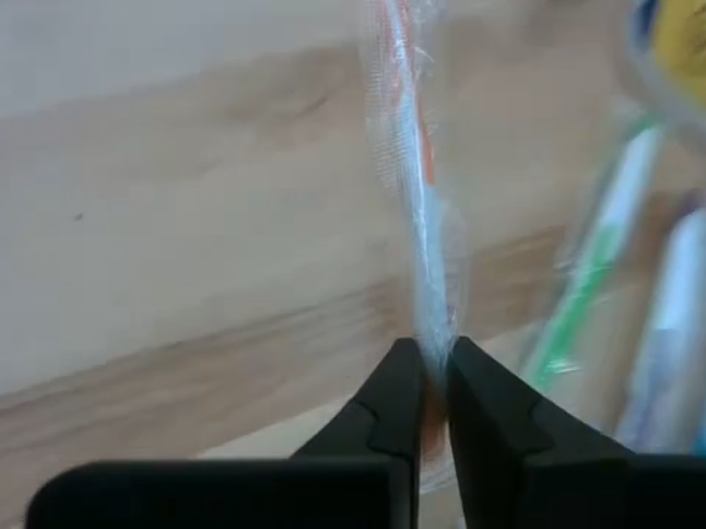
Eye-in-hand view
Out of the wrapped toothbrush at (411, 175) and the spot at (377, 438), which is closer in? the spot at (377, 438)
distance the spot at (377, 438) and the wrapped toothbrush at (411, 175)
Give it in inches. 4.8 inches
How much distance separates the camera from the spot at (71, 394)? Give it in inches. 5.5 inches
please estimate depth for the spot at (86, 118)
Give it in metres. 0.176 metres
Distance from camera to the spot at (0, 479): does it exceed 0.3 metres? no
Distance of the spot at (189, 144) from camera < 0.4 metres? yes
